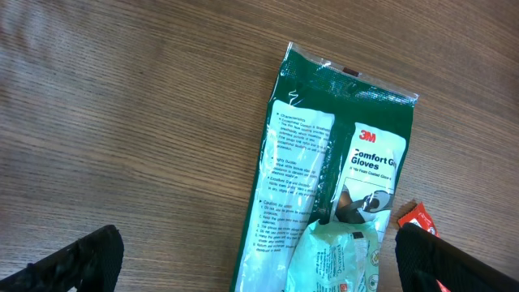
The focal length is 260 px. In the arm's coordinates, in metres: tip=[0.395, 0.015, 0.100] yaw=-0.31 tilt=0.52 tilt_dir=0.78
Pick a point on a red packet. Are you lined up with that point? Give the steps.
Red packet: pixel (417, 217)
Going straight down, the gripper lands at: (222, 190)
Offset right in the picture ≈ 0.184 m
Offset up in the picture ≈ -0.031 m
Picture right, in the arm's axes = (cos(yaw), sin(yaw)) = (cos(-0.31), sin(-0.31)) = (0.952, -0.305)
Picture up, in the arm's axes = (-sin(yaw), cos(yaw)) = (0.305, 0.952)
Move = offset right × picture right + offset up × picture up = 0.184 × (0.952, -0.305) + (-0.031) × (0.305, 0.952) = (0.166, -0.086) m
Goal = tip + move = (0.395, 0.015) + (0.166, -0.086) = (0.561, -0.071) m
Length of the move = √(0.166² + (-0.086)²) = 0.187 m
Lined up (within 0.02 m)? 0.187 ≥ 0.02, so no
